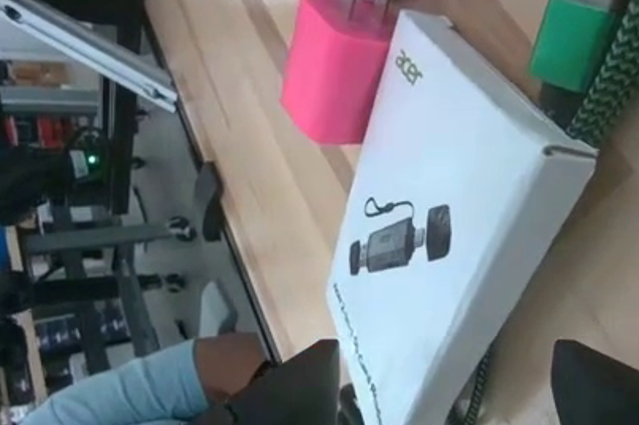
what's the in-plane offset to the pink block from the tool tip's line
3.1cm to the left, 6.0cm up
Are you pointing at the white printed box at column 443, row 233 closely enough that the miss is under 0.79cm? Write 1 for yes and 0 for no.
0
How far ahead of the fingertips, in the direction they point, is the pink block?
7.4cm
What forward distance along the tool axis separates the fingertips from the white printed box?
2.8cm
